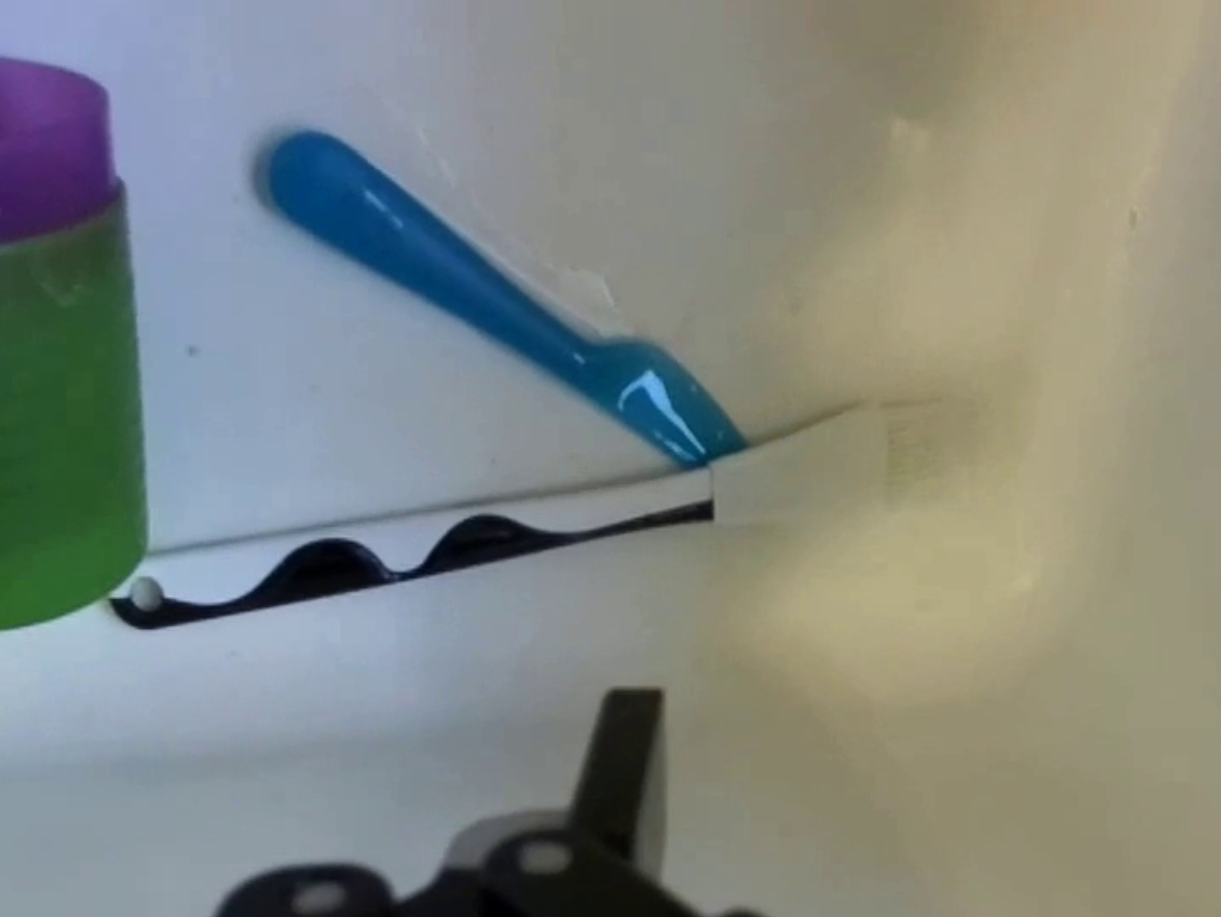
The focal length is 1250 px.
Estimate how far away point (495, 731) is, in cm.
38.5
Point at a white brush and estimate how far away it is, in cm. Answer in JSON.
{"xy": [861, 461], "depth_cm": 40.4}
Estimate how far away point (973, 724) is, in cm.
44.2
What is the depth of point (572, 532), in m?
0.370
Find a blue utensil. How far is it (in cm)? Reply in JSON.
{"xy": [336, 195], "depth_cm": 30.5}
